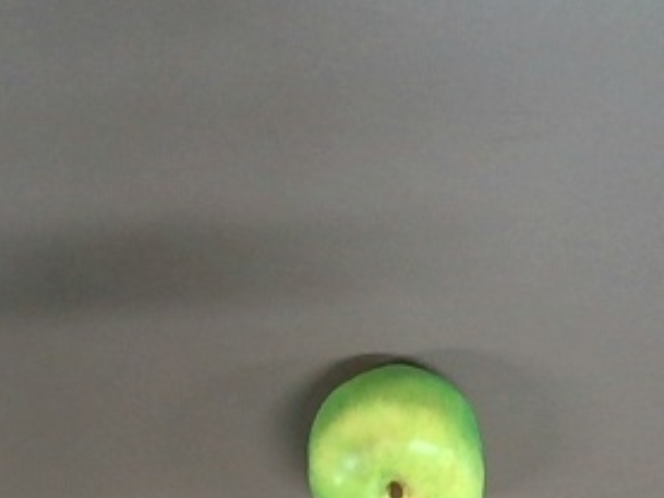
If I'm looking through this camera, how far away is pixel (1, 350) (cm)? 43.7 cm
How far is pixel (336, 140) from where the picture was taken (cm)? 39.9 cm
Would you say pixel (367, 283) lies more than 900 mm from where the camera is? No
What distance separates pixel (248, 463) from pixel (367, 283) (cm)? 11.5 cm
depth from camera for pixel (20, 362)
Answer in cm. 43.9 cm
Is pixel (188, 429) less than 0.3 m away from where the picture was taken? No
